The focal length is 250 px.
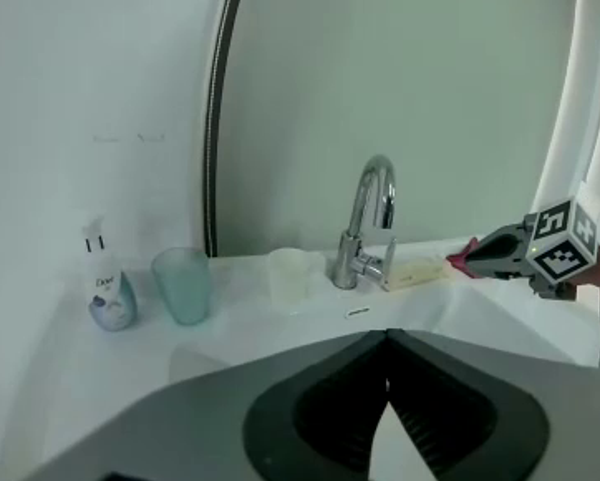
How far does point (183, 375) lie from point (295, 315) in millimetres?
186

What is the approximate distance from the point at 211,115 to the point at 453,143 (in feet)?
2.325

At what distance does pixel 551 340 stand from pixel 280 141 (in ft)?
2.338

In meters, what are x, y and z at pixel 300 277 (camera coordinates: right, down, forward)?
(0.001, 0.060, 0.411)

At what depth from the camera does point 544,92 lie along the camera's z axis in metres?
0.671

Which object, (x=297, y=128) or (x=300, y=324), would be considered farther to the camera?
(x=297, y=128)

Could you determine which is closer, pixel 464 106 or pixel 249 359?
pixel 249 359

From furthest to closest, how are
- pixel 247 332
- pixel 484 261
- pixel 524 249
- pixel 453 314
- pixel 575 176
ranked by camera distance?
pixel 575 176 > pixel 453 314 > pixel 247 332 > pixel 484 261 > pixel 524 249

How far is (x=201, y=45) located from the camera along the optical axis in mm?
302

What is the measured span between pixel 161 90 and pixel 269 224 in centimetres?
37.8

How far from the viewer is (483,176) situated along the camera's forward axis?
0.778 meters

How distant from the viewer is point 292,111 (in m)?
0.520

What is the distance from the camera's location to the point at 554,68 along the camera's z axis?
621 millimetres

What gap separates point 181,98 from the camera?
12.94 inches

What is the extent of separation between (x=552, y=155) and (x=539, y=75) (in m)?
0.491

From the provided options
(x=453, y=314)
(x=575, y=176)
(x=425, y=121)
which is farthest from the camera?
(x=575, y=176)

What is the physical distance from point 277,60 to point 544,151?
1391mm

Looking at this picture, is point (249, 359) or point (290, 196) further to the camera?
point (290, 196)

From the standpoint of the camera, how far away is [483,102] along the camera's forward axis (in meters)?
0.622

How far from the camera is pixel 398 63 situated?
51.1cm

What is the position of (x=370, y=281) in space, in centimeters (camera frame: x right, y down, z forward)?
(13.7, 8.4, 49.1)

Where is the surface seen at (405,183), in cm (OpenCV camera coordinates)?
(31.0, -16.9, 68.7)

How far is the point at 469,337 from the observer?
0.475 meters
